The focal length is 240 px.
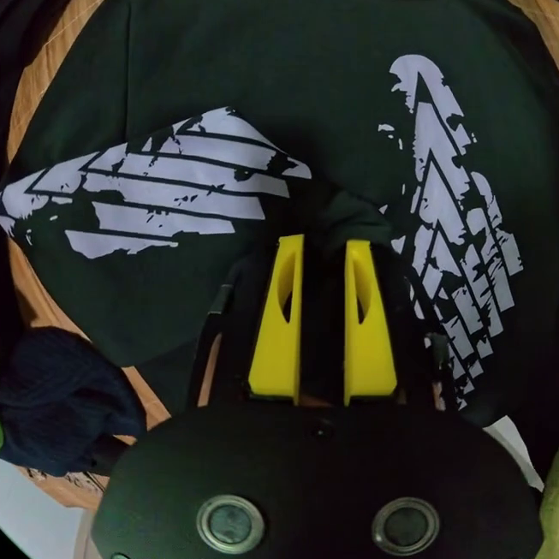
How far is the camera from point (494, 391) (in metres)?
0.288

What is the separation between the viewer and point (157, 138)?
0.150m

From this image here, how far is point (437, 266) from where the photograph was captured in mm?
207

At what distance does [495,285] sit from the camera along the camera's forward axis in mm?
216

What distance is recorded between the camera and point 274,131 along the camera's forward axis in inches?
6.31

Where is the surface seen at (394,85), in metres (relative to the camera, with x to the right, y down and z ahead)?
(0.092, -0.163, 0.142)

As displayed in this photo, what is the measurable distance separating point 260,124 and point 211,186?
0.197ft

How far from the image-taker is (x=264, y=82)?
145mm

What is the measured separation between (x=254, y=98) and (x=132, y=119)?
0.103 m

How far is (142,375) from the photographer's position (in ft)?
0.753

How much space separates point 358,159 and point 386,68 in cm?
9.0

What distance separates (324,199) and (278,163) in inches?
1.84

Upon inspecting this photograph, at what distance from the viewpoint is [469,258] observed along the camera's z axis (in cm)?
20.3

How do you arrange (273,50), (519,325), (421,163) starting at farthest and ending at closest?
1. (519,325)
2. (421,163)
3. (273,50)

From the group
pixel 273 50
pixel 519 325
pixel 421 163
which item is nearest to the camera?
pixel 273 50

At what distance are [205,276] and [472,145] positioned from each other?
27.6 centimetres

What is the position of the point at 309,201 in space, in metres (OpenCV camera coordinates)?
(0.022, -0.059, 0.175)

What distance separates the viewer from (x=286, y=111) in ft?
0.507

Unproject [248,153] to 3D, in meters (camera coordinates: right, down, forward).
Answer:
(-0.024, -0.086, 0.152)

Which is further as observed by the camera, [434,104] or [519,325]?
[519,325]

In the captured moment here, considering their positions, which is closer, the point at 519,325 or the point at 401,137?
the point at 401,137

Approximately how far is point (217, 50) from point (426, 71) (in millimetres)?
186
